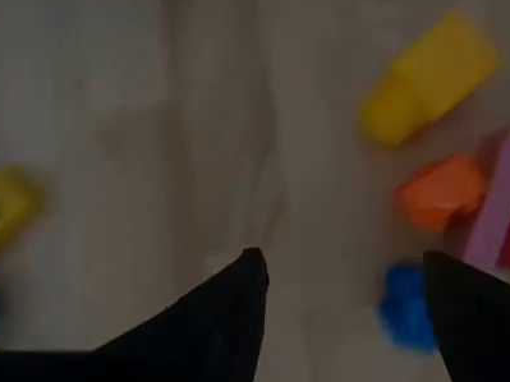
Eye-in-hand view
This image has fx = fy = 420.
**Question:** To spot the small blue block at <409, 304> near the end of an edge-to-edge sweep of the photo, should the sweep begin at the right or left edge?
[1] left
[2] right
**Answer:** [1] left

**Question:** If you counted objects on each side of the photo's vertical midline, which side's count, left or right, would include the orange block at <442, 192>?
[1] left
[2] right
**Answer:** [2] right

